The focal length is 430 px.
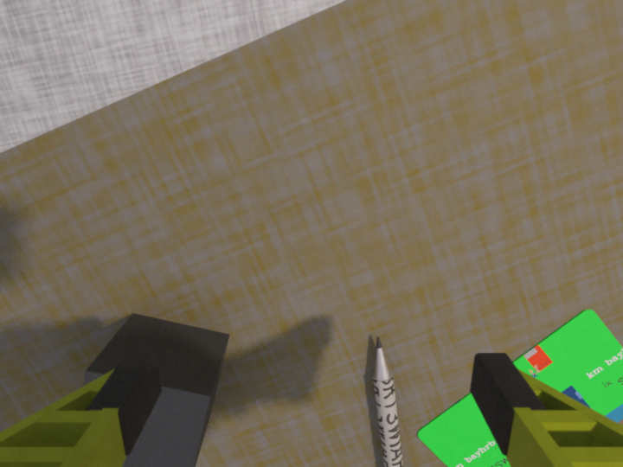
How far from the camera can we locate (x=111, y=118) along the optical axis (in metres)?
0.142

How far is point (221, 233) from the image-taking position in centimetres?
15.4

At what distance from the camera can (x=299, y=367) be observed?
170 mm

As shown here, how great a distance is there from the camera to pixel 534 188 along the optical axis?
15.2 cm

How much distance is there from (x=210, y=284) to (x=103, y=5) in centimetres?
9.7

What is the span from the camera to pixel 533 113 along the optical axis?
0.475ft

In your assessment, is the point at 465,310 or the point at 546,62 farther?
the point at 465,310

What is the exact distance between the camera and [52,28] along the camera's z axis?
0.444 ft

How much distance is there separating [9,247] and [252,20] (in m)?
0.116

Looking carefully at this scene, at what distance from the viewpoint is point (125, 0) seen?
0.438 ft

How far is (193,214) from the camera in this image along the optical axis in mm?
152

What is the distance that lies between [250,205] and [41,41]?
84mm

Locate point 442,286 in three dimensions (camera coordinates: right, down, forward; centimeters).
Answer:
(4.9, 2.0, 16.2)

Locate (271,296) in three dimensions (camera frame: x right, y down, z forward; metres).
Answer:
(-0.015, 0.024, 0.161)

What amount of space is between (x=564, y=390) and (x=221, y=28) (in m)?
0.189

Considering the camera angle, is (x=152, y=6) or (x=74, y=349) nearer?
(x=152, y=6)

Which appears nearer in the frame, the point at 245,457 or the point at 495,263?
the point at 495,263
